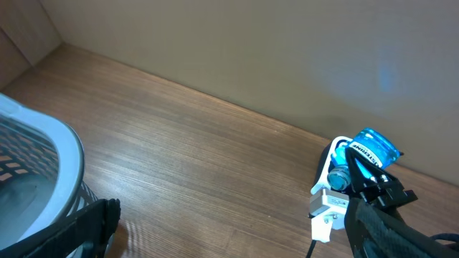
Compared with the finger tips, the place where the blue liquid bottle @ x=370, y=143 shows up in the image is higher.
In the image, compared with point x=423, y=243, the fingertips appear higher.
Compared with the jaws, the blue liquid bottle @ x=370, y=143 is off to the right.
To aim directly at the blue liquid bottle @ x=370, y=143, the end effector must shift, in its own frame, down.
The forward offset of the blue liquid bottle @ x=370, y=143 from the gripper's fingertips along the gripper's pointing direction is 10.8 inches.
